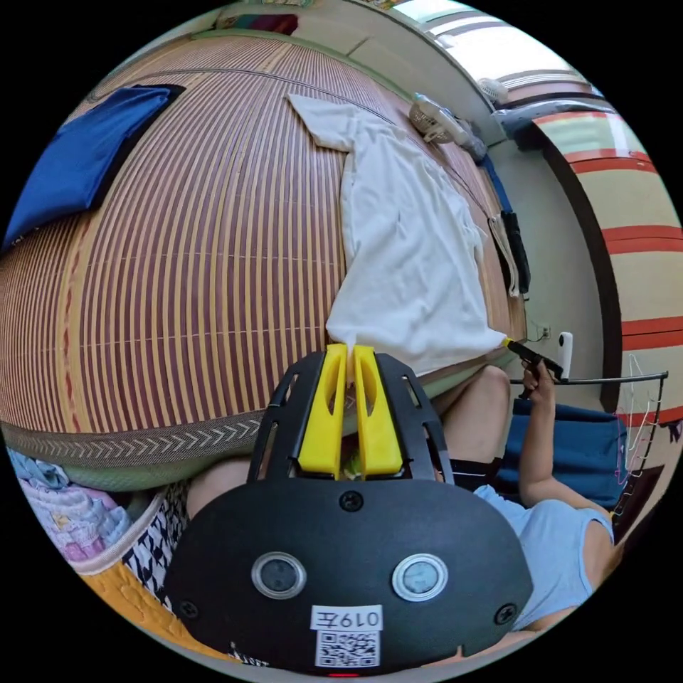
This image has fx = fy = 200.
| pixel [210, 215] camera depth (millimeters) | 177 |
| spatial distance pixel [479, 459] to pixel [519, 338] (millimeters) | 989 |
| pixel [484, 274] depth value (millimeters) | 666 |
